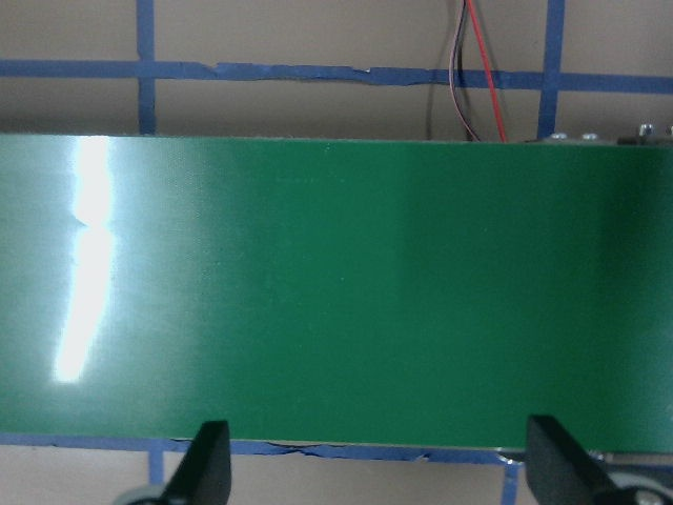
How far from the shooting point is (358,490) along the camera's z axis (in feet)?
1.077

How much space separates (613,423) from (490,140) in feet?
0.539

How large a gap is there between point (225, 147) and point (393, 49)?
0.402 ft

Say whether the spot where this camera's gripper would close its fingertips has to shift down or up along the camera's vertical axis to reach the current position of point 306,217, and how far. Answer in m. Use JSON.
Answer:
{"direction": "up", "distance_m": 0.074}

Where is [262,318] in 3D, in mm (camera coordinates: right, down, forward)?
(-36, 31, 233)

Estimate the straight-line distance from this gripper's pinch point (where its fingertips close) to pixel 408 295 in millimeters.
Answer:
83

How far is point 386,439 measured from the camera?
0.796 ft

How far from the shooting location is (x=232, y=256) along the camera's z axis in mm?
229

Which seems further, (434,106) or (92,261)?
(434,106)

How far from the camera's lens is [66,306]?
0.234m

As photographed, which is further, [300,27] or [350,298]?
[300,27]

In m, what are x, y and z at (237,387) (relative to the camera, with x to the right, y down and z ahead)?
(-0.050, 0.066, 0.239)

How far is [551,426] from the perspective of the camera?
0.134 meters

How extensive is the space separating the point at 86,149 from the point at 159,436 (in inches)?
5.57

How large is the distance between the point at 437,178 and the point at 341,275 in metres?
0.063

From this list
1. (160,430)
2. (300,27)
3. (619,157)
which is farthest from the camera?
(300,27)

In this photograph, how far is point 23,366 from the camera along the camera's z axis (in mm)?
238

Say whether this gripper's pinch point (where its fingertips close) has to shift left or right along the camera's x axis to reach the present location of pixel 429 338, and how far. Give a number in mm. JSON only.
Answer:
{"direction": "right", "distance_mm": 32}

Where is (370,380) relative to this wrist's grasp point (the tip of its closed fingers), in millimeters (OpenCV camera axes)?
(4, 5, 78)

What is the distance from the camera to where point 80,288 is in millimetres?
232

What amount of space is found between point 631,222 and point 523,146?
63 millimetres

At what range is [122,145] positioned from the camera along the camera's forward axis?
0.220 meters

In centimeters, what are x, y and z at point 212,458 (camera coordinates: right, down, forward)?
(-3.3, 5.3, 12.7)

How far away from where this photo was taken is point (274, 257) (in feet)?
0.749

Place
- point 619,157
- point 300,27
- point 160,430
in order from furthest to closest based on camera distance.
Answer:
point 300,27, point 160,430, point 619,157

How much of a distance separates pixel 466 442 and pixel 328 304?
98 mm

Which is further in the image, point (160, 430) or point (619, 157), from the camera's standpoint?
point (160, 430)
